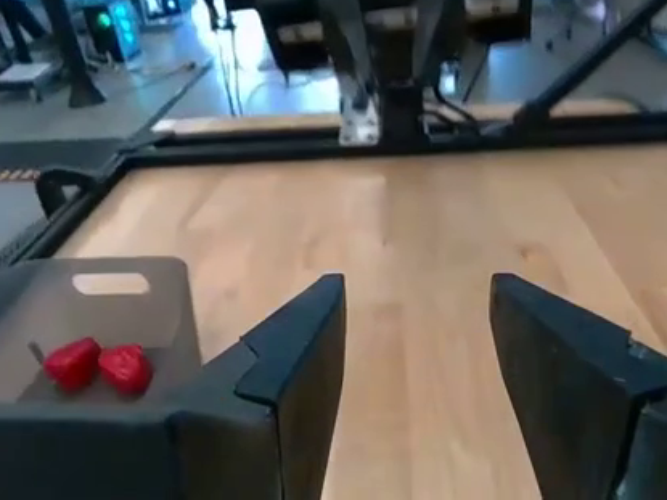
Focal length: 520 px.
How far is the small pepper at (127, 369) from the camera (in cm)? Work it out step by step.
Actual span ~ 3.4 cm
Edge pixels: (100, 369), (151, 369)
Apparent span = 151 - 100 = 51 px
Depth = focal length * actual span / apparent span = 520 * 3.4 / 51 = 34.7 cm
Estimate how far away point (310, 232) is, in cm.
53.2
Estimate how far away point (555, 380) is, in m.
0.075
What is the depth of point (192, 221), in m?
0.564
